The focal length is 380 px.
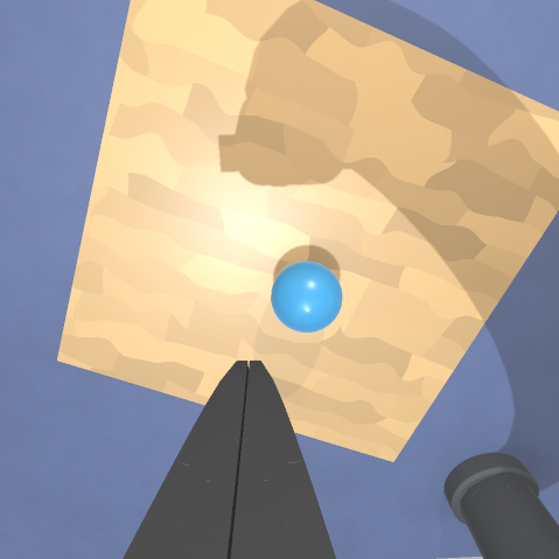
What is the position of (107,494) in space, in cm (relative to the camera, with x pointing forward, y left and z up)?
(41.5, 19.1, -23.9)

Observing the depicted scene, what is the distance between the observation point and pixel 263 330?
1.126ft

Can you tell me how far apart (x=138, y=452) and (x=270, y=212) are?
0.290 metres

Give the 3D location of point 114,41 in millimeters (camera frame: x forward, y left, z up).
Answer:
(258, 115, 166)

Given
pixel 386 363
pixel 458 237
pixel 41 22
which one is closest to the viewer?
pixel 41 22

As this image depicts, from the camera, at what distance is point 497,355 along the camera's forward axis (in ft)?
1.180

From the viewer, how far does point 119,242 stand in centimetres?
31.0

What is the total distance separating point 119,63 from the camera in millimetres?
262

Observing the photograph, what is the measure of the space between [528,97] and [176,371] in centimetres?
36.5

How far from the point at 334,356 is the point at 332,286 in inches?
3.98

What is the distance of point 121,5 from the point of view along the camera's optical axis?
251 millimetres

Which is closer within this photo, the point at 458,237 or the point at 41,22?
the point at 41,22

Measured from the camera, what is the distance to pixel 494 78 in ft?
0.899

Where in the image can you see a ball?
(306, 297)

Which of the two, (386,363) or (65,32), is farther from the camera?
(386,363)

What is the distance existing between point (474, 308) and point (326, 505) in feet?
0.897

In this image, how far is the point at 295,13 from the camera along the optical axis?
255 millimetres

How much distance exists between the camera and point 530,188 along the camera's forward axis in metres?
0.302
